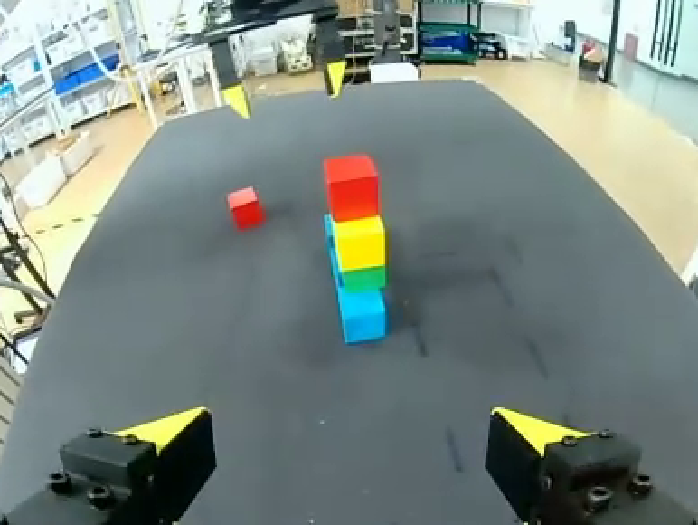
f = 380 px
Prompt: Camera directions only: what left/right, up/down and forward/back move takes the yellow cube at (358, 239) to the red cube at (349, 176)? Measure in mm.
Response: Left by 5 mm / up by 36 mm / back by 14 mm.

Prompt: Compared with 18 mm, is the red cube at (349, 176) wider? Yes or no?
Response: Yes.

Prompt: Does the yellow cube at (358, 239) measure over 14 mm across? Yes or no?
Response: Yes.

